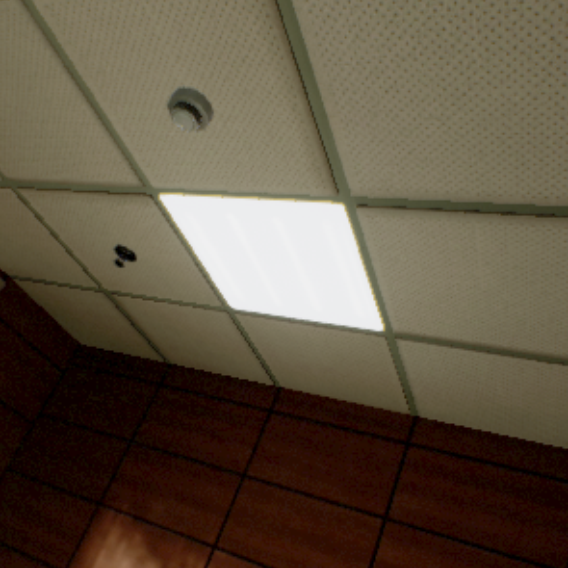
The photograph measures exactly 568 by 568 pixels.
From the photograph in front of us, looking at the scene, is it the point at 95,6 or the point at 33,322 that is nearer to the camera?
the point at 95,6

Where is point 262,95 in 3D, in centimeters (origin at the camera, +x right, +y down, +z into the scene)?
(-8, -65, 223)

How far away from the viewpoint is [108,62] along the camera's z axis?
2.37 metres

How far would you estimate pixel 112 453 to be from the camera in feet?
14.9

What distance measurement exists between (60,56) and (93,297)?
217 centimetres

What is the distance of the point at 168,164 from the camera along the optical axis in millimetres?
2750

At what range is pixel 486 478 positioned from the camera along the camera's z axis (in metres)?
3.63

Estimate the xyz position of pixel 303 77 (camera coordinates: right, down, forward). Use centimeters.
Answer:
(6, -68, 212)

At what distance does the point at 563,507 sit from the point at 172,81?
9.86 ft

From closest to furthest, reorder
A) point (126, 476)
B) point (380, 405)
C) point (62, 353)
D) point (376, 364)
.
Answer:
point (376, 364) < point (380, 405) < point (126, 476) < point (62, 353)

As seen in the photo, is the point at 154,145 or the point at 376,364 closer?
the point at 154,145

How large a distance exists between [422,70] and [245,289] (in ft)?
5.79

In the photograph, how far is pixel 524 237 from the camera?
233 centimetres

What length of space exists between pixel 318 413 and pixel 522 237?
7.46 ft

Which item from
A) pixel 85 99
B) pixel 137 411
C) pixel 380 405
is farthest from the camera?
pixel 137 411

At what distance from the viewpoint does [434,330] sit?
3062 millimetres

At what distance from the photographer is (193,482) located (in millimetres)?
4188

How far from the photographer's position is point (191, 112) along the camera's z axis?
7.60 ft

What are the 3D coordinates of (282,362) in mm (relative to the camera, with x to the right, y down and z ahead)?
(-21, 537, 4058)

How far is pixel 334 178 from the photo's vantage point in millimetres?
2452

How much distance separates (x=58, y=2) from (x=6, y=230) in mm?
2081

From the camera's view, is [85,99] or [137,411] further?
[137,411]

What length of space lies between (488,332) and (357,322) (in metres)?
0.67
